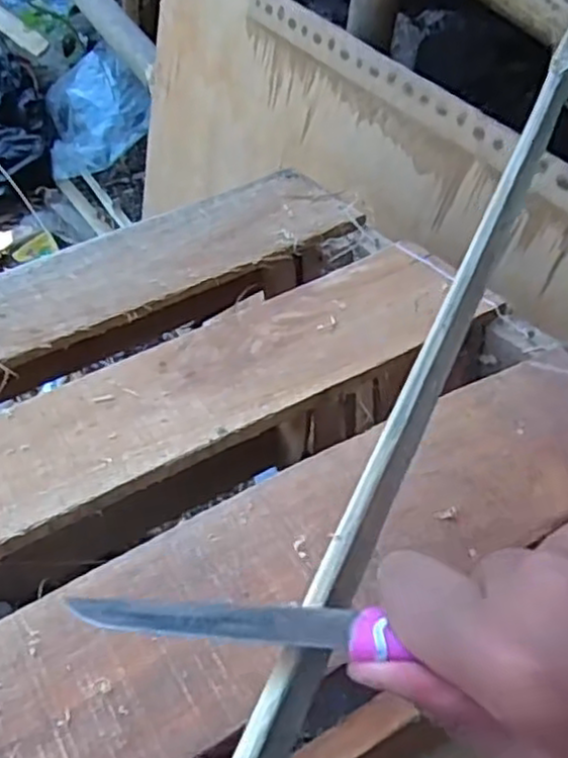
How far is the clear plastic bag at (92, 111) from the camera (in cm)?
112.9
